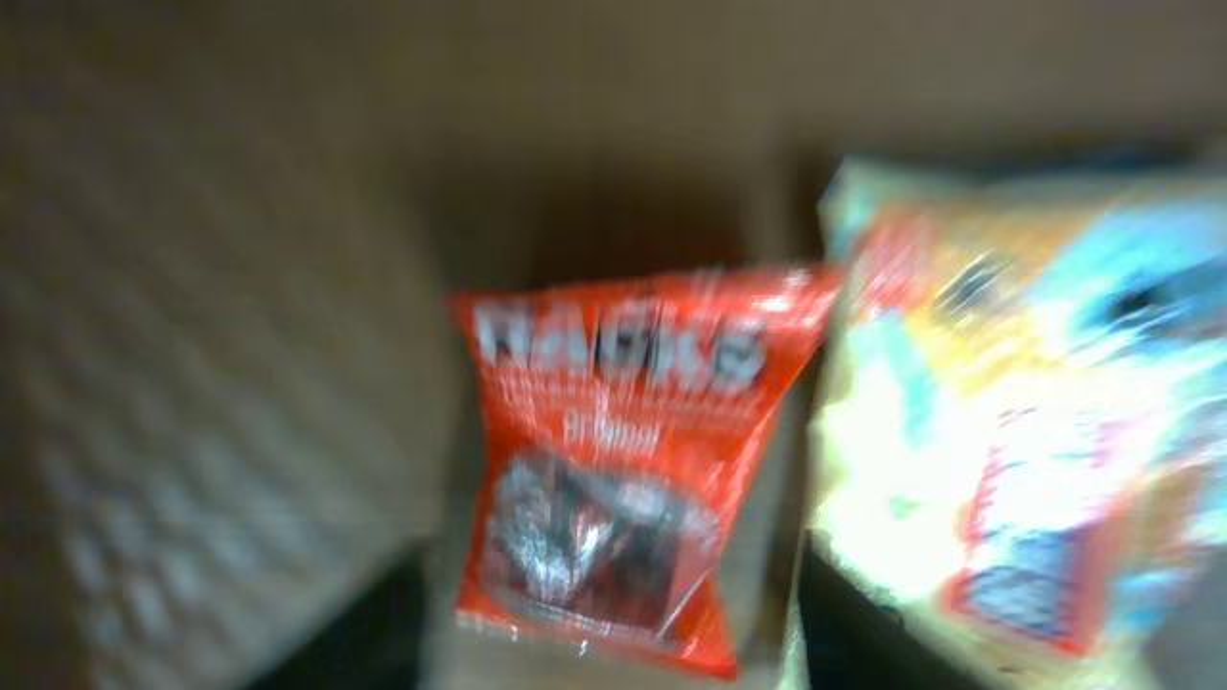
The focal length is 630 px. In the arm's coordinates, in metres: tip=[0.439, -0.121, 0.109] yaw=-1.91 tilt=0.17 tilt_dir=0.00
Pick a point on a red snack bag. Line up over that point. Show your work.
Red snack bag: pixel (637, 370)
Where the gripper would land: (630, 383)
Offset right in the picture ≈ 0.002 m
Offset up in the picture ≈ 0.004 m
Picture right, in the arm's axes = (cos(yaw), sin(yaw)) = (cos(-1.91), sin(-1.91)) = (-0.333, -0.943)
Picture up, in the arm's axes = (-sin(yaw), cos(yaw)) = (0.943, -0.333)
Move = offset right × picture right + offset up × picture up = 0.002 × (-0.333, -0.943) + 0.004 × (0.943, -0.333) = (0.003, -0.003) m
Goal = tip + move = (0.439, -0.121) + (0.003, -0.003) = (0.442, -0.124) m
Length of the move = √(0.003² + (-0.003)²) = 0.004 m
Already lined up (within 0.02 m)? 0.004 < 0.02, so yes
